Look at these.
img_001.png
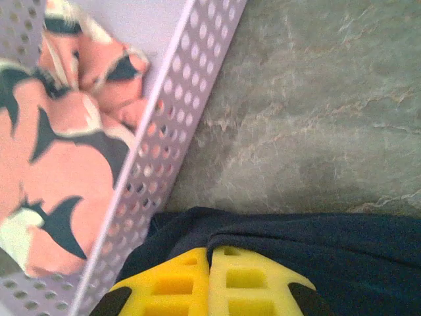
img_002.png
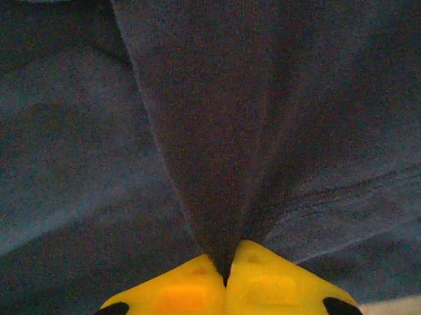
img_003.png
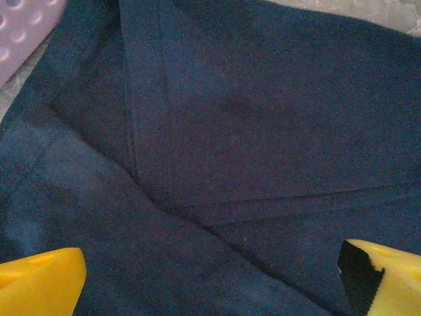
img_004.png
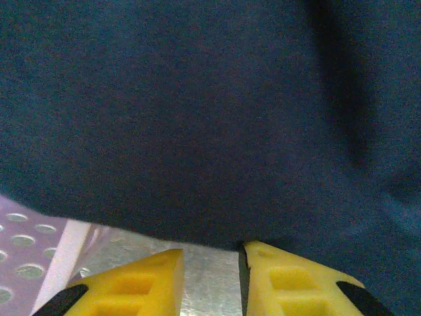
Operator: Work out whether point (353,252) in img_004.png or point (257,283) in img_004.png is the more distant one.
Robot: point (353,252) in img_004.png
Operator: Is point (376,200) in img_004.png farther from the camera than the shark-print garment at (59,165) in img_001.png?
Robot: Nope.
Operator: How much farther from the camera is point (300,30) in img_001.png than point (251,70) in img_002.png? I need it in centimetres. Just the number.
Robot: 9.4
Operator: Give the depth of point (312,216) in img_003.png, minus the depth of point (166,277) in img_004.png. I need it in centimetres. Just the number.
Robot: 10.9
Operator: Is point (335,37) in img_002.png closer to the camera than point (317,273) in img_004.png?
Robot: Nope.
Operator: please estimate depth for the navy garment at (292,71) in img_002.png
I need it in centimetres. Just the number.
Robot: 10.7
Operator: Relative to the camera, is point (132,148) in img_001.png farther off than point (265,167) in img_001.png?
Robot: Nope.
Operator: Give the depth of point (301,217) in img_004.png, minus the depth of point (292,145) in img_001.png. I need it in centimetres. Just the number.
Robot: -9.5
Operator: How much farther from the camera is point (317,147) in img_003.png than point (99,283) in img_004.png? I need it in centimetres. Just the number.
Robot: 11.1
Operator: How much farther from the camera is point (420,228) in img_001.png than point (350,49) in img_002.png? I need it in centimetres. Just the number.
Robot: 4.3
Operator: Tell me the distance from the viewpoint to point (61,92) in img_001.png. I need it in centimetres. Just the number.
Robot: 22.2
